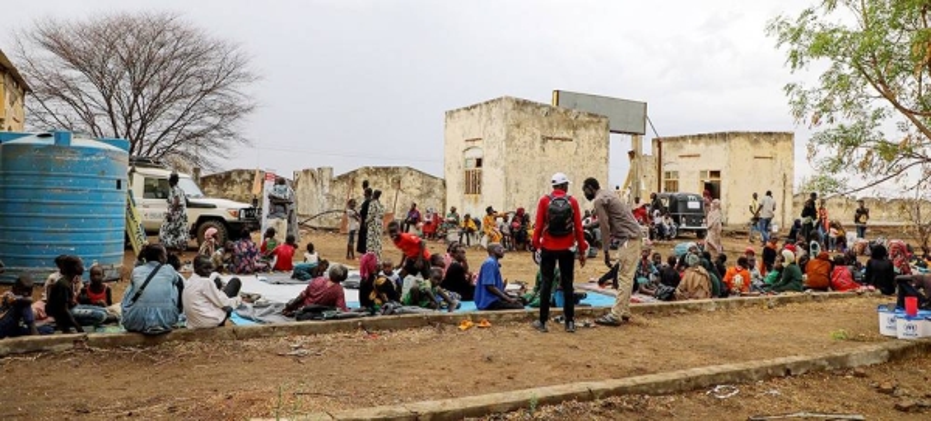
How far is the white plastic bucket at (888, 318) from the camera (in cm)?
725.8
